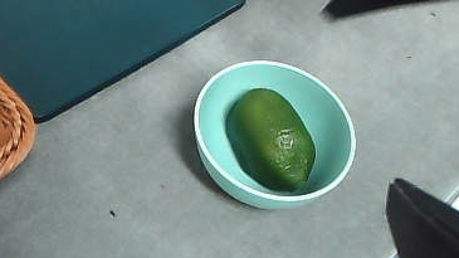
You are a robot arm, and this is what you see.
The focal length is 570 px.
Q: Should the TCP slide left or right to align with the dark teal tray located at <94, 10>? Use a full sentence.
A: Compared with the jaws, the dark teal tray located at <94, 10> is off to the left.
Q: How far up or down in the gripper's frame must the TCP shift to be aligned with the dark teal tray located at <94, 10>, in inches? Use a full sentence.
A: The up/down move of the end effector in its own frame that lines it up with the dark teal tray located at <94, 10> is 2.9 inches down.
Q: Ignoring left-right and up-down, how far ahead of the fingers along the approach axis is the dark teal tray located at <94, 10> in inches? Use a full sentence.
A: In the pointing direction, the distance still to close between the jaws and the dark teal tray located at <94, 10> is 16.4 inches.
